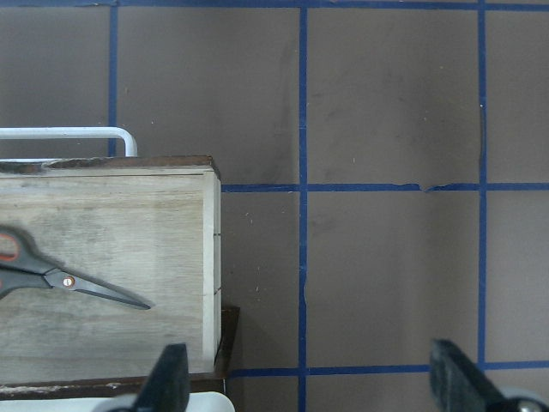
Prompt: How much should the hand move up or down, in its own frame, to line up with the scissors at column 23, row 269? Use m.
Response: The TCP, moving up or down in the gripper's frame to center on the scissors at column 23, row 269, needs to go 0.023 m down.

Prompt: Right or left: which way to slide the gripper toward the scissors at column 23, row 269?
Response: With respect to the fingers, the scissors at column 23, row 269 are located on the left.

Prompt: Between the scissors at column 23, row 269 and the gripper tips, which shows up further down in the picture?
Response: In the picture, the gripper tips appear further down.

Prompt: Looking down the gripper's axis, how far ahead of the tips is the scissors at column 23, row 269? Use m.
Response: The approach-axis offset between the TCP and the scissors at column 23, row 269 is 0.210 m.

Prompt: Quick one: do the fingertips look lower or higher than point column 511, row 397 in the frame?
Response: In the frame, the fingertips appear higher than point column 511, row 397.

